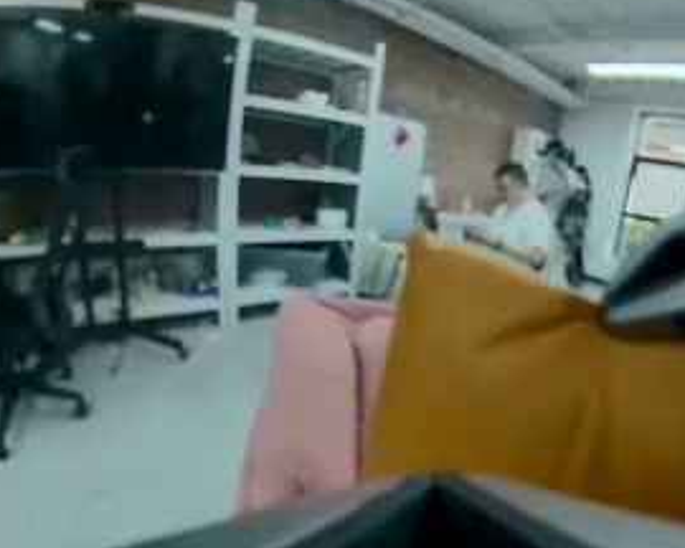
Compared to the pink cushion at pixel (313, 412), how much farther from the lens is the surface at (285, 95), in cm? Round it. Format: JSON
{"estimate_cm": 240}

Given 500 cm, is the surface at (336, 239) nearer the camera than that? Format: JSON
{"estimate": true}

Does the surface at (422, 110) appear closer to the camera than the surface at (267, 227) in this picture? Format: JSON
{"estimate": false}

